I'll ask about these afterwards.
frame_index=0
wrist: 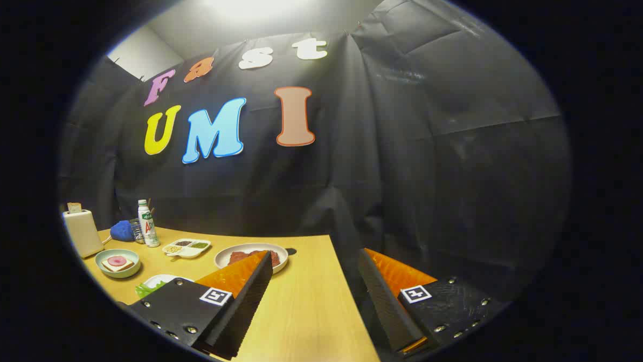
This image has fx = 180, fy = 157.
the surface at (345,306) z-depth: 23.0 cm
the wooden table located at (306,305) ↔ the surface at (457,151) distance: 66.7 cm
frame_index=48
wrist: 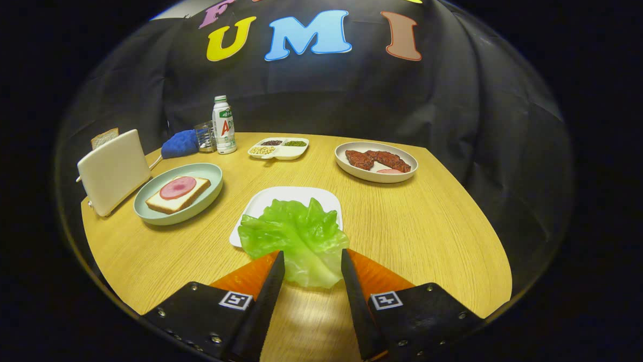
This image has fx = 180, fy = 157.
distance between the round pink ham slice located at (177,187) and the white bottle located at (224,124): 28.1 cm
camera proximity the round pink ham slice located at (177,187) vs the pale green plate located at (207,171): the round pink ham slice
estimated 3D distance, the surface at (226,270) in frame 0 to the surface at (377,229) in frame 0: 67.8 cm
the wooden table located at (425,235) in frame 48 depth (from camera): 21.0 cm
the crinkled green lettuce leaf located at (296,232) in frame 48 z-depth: 16.6 cm
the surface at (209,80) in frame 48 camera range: 61.5 cm
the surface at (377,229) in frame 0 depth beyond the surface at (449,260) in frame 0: 23.4 cm
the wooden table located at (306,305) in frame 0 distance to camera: 23.8 cm
